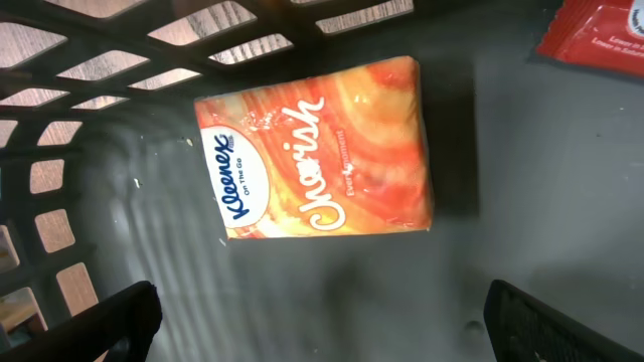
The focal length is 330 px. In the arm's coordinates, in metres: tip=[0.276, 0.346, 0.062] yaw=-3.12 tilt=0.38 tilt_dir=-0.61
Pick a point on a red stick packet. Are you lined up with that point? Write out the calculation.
Red stick packet: at (594, 38)
Where the gripper would land: (351, 242)
Offset right in the picture ~ 0.066 m
Offset up in the picture ~ 0.072 m
Picture right, in the arm's axes = (cos(yaw), sin(yaw)) = (cos(-3.12), sin(-3.12)) = (-1.000, -0.022)
Picture up, in the arm's axes = (-sin(yaw), cos(yaw)) = (0.022, -1.000)
Move = offset right * picture right + offset up * picture up = 0.066 * (-1.000, -0.022) + 0.072 * (0.022, -1.000) = (-0.064, -0.073) m
New position = tip + move = (0.276, 0.346) + (-0.064, -0.073) = (0.212, 0.273) m
Length of the move = sqrt((-0.064)**2 + (-0.073)**2) = 0.097 m
Lined up (within 0.02 m)? 0.097 >= 0.02, so no
